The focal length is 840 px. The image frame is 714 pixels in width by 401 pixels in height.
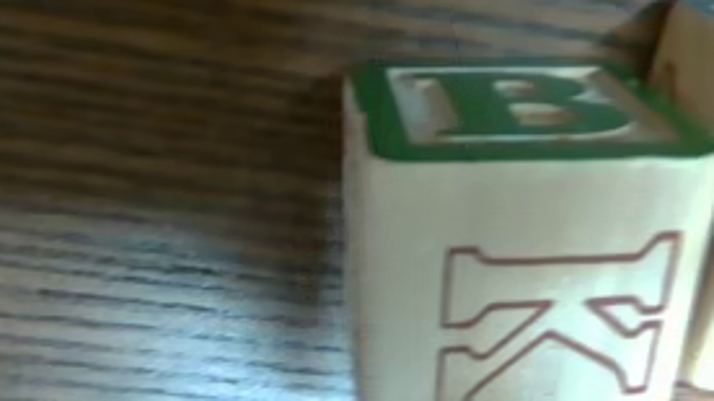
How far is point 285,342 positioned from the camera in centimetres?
10.6

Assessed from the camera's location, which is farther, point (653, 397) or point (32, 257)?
point (32, 257)

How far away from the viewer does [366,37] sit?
91 millimetres

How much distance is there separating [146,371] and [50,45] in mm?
42

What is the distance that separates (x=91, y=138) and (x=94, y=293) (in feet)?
0.064

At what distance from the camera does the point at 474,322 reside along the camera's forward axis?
7.0cm

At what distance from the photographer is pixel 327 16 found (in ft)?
0.295

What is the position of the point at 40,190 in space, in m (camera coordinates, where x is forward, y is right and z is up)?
(0.095, -0.036, 0.001)

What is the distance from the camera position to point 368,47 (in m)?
0.091

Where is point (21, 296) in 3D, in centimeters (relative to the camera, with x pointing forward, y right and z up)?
(10.1, -4.0, -1.2)

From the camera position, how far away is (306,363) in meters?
0.107

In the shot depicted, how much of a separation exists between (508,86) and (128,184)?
0.043 metres

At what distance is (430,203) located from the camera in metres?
0.065

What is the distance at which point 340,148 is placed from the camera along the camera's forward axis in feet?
0.314

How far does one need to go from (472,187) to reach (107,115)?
0.046 metres

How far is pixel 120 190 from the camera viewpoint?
96mm

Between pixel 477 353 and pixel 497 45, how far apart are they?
37 millimetres

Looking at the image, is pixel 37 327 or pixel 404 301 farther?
pixel 37 327

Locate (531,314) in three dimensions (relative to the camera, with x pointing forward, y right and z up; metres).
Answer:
(0.069, 0.015, -0.010)
